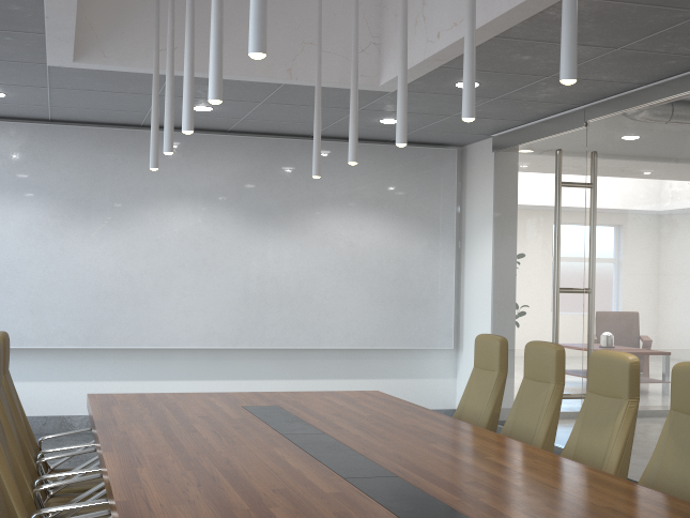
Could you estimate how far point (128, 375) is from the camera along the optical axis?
35.4ft

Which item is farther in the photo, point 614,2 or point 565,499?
point 614,2

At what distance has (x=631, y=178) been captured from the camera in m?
8.44

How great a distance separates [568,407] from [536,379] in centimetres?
322

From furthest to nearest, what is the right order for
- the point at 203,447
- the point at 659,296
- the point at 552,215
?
1. the point at 552,215
2. the point at 659,296
3. the point at 203,447

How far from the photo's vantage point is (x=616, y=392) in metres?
5.42

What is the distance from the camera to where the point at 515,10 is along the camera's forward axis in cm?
599

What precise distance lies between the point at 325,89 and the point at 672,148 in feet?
9.85

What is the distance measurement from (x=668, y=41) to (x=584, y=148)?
2493mm

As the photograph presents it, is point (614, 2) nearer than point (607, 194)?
Yes

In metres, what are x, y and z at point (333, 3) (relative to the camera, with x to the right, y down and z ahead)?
(-0.10, -2.20, 8.23)

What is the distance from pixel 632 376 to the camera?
5347 millimetres

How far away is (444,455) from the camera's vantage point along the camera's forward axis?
16.0 feet

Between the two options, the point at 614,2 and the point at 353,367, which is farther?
the point at 353,367

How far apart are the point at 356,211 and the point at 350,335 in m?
1.49

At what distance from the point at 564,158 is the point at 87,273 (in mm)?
5265

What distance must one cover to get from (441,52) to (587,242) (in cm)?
288

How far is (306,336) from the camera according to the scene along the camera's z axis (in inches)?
441

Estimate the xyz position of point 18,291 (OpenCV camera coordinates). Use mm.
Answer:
(-3568, 357, 10258)

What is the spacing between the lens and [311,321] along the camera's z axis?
1122 centimetres

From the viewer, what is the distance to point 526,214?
10.3 metres

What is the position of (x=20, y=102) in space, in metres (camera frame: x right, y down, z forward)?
(-3.25, -1.57, 9.42)

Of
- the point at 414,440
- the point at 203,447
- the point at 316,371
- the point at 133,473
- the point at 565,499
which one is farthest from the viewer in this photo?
the point at 316,371
